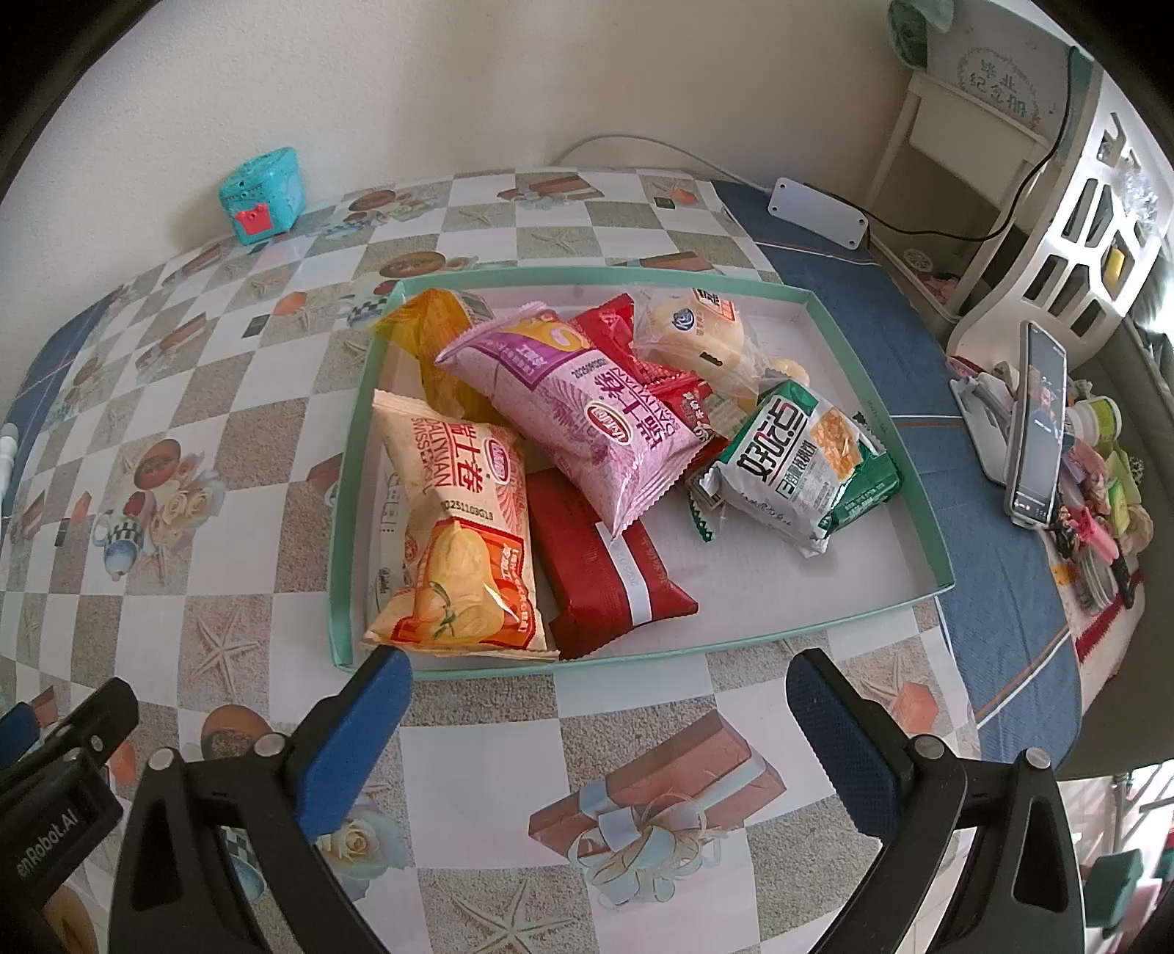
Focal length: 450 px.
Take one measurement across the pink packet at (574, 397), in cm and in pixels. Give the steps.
True size ≈ 4.2 cm
Opposite edges: (535, 439), (611, 360)
Apparent size = √((611 − 535)² + (439 − 360)²) = 110 px
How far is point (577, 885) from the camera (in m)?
0.131
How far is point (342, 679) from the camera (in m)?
0.163
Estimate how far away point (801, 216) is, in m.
0.395
